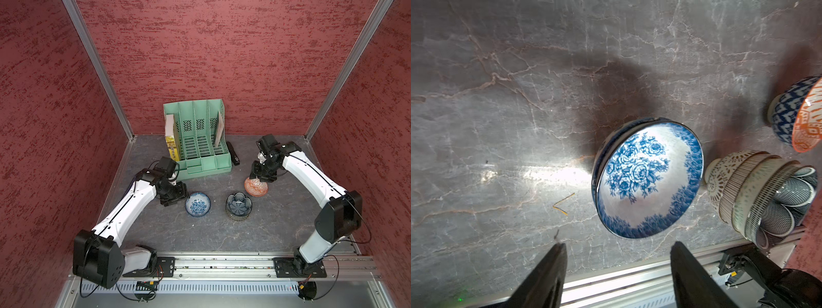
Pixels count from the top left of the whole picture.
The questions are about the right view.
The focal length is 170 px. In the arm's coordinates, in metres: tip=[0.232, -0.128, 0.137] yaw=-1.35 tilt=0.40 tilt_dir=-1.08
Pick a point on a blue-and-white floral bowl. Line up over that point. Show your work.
Blue-and-white floral bowl: at (648, 178)
Going straight down, the gripper lands at: (591, 191)
Offset right in the image ≈ 0.082 m
Offset up in the image ≈ -0.026 m, after correcting for the viewing angle (in raw pixels, the point is above the landing spot)
Image right, in the arm's axes = (cos(yaw), sin(yaw)) = (cos(-1.35), sin(-1.35)) = (0.219, -0.976)
Image up, in the arm's axes = (-sin(yaw), cos(yaw)) = (0.976, 0.219)
Move = offset right × image right + offset up × image up = 0.082 × (0.219, -0.976) + (-0.026) × (0.976, 0.219) = (-0.007, -0.086) m
Goal = tip + move = (0.232, -0.128) + (-0.007, -0.086) = (0.225, -0.214) m
Distance to move = √((-0.007)² + (-0.086)²) = 0.086 m
Lined up to begin with (within 0.02 m)? 0.086 ≥ 0.02, so no
